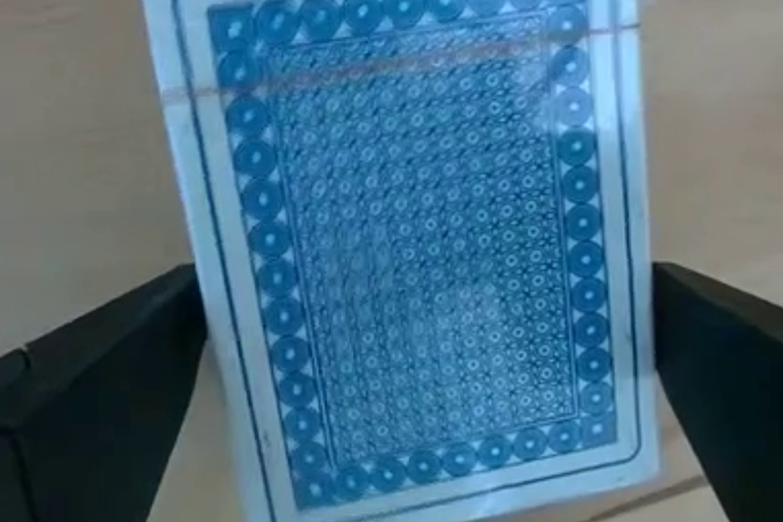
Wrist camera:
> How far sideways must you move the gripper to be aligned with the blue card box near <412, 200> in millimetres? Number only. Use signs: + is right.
-4
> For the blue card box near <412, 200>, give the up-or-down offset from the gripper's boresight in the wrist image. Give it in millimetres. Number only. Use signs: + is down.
-23
